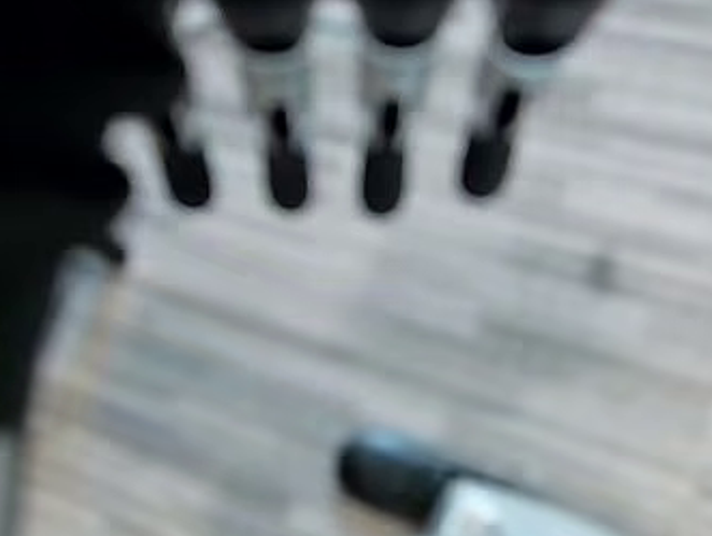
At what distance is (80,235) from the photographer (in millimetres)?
76

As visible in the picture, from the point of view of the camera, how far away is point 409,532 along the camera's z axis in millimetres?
592

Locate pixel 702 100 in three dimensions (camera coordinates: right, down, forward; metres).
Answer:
(0.343, -0.165, 0.688)

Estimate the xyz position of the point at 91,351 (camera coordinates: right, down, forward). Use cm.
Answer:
(-28.5, 9.1, 72.6)

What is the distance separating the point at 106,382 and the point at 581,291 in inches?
19.38

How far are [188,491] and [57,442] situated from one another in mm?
160

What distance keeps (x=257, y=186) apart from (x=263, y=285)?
0.120 m

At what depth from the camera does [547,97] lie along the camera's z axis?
725 millimetres

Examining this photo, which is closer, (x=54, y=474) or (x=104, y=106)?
(x=104, y=106)

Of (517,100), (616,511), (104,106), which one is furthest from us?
(616,511)

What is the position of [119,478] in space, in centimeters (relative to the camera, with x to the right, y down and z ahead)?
(-23.7, 21.2, 66.5)

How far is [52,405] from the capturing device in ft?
2.338

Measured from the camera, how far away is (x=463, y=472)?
599 millimetres

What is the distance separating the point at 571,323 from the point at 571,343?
1.9 cm

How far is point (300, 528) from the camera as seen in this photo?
0.611m

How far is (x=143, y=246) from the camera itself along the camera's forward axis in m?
0.762

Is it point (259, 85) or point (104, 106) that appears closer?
point (104, 106)

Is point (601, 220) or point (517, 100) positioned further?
point (601, 220)

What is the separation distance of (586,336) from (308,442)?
11.00 inches

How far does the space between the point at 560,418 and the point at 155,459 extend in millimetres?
393

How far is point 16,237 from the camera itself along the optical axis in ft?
0.227

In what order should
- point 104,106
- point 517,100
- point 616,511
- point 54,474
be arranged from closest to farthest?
point 104,106
point 517,100
point 616,511
point 54,474

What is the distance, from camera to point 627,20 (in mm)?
740
